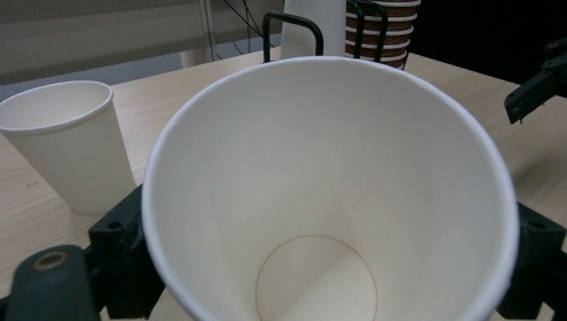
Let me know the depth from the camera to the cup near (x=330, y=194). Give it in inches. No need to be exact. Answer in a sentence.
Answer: From the viewpoint of this photo, the cup near (x=330, y=194) is 5 inches away.
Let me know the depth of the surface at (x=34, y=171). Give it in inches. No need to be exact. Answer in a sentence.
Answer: From the viewpoint of this photo, the surface at (x=34, y=171) is 11 inches away.
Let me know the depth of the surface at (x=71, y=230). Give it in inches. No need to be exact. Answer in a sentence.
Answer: From the viewpoint of this photo, the surface at (x=71, y=230) is 9 inches away.
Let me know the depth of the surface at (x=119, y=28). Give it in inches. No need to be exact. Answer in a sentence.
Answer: From the viewpoint of this photo, the surface at (x=119, y=28) is 53 inches away.
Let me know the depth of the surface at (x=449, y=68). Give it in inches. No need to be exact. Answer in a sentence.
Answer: From the viewpoint of this photo, the surface at (x=449, y=68) is 19 inches away.
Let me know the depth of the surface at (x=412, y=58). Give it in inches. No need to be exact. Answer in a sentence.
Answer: From the viewpoint of this photo, the surface at (x=412, y=58) is 21 inches away.
